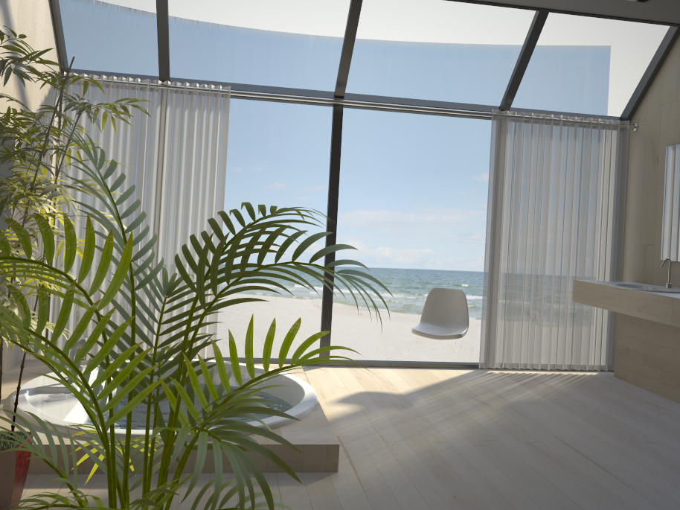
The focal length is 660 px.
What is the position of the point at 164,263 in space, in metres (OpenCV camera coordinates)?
(-1.29, 0.06, 4.85)

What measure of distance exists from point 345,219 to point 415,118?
290 cm

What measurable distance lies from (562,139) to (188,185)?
119 inches

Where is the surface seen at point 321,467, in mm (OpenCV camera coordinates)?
(-82, 952, 3016)

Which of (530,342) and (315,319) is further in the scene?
(315,319)

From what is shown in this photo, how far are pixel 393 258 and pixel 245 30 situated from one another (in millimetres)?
6309

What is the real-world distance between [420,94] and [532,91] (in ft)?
8.46

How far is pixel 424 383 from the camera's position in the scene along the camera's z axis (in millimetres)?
4843

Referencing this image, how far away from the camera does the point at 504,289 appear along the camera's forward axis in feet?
17.4

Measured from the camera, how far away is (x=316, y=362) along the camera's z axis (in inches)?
52.9

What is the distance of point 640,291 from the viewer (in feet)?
14.7

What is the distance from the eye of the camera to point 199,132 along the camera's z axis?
4.86 m

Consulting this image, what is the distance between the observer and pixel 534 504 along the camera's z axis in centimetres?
280

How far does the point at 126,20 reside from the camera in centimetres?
1390

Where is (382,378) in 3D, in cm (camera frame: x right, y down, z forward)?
(31, 91, 491)

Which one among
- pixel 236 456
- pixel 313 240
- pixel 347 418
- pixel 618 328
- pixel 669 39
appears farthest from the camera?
pixel 618 328

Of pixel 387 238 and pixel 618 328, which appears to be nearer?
pixel 618 328

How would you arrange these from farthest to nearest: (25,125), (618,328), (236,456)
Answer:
1. (618,328)
2. (25,125)
3. (236,456)

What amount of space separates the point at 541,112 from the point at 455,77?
34.2ft

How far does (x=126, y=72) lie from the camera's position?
13991mm

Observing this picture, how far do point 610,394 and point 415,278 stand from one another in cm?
1081

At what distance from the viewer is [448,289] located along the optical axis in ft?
16.6

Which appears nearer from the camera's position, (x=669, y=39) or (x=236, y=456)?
(x=236, y=456)
